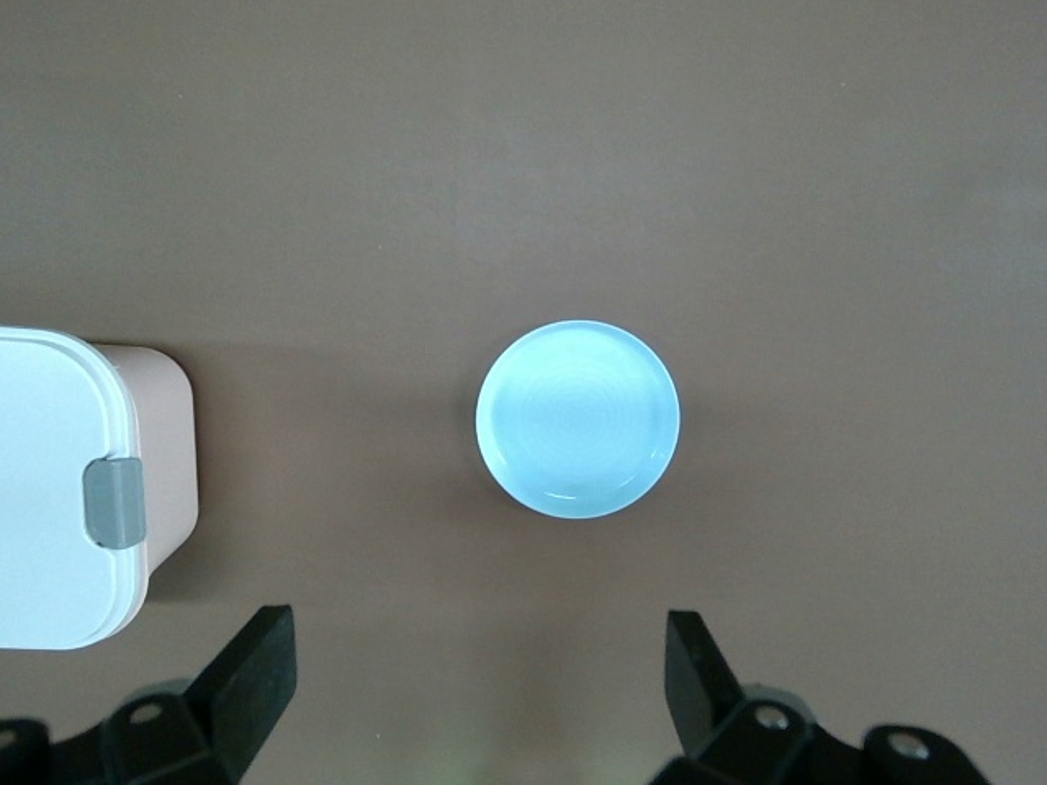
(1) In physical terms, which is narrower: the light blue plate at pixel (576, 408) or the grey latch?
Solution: The grey latch
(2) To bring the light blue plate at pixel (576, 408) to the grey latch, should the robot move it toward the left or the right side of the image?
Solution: Left
